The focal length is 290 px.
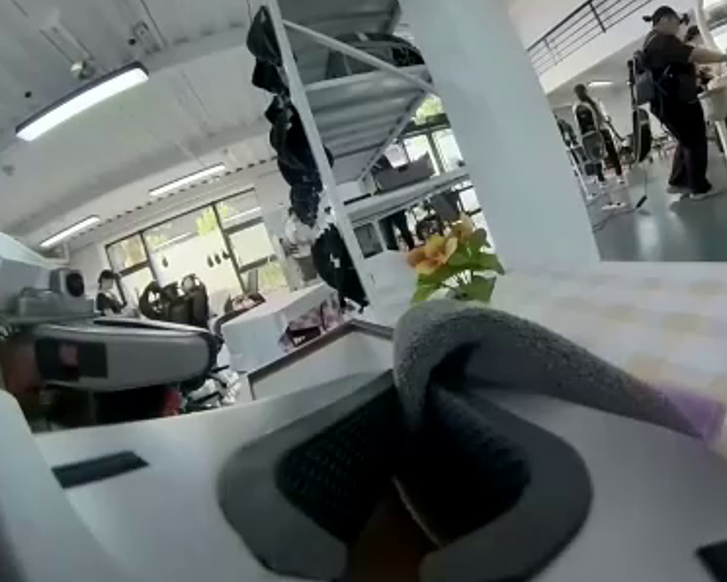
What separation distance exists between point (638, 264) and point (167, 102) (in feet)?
12.234

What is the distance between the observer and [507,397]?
0.271 feet

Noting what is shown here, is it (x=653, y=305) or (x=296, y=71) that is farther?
(x=296, y=71)

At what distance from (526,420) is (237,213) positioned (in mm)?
4842

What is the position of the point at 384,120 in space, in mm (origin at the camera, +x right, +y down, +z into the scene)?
(83, -854, 1326)

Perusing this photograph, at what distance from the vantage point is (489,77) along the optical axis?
0.621 meters

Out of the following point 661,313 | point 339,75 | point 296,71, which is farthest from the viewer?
point 339,75

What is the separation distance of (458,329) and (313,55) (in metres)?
1.321

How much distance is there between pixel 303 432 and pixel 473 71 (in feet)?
2.901

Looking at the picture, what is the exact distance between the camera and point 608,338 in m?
0.230

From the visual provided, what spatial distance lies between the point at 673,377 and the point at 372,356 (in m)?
0.234

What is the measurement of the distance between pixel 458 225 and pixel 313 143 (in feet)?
2.114

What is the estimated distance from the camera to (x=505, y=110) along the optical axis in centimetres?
64.3

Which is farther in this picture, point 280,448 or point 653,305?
point 653,305

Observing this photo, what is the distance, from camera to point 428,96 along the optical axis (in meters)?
1.092

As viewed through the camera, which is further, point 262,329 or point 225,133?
point 225,133

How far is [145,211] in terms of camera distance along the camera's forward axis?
4.047 m

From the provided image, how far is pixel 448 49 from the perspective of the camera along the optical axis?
0.653 m

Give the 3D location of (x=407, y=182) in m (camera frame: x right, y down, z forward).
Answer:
(0.129, -0.328, 0.849)

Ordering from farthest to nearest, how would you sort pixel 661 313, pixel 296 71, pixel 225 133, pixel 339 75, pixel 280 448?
pixel 225 133, pixel 339 75, pixel 296 71, pixel 661 313, pixel 280 448

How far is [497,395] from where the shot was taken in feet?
0.278

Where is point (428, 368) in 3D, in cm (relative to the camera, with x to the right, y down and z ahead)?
(2.1, 2.6, 9.8)

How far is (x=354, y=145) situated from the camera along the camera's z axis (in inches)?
62.21
